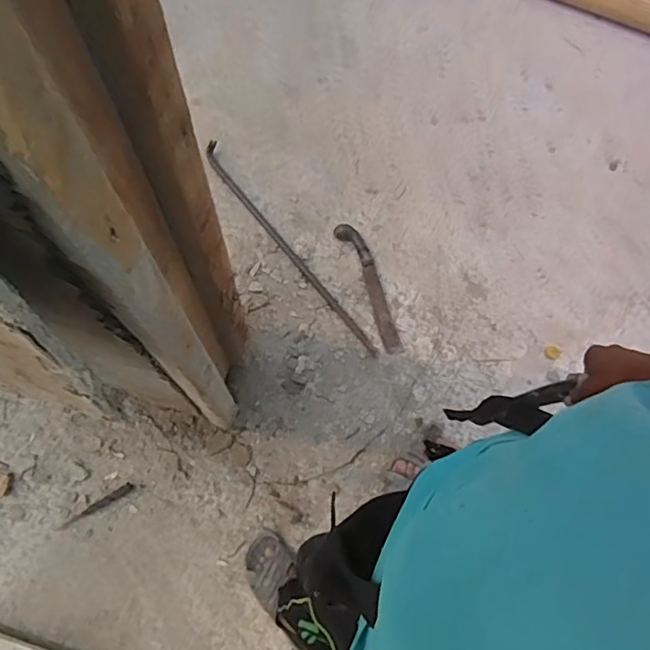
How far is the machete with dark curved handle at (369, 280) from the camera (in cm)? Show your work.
Endpoints: (343, 224), (400, 352)
True size ~ 36.1 cm
Apparent size = sqrt((400 - 343)**2 + (352 - 224)**2) = 140 px
Focal length ~ 580 px
Distance = focal length * true size / apparent size = 580 * 36.1 / 140 = 149.6 cm
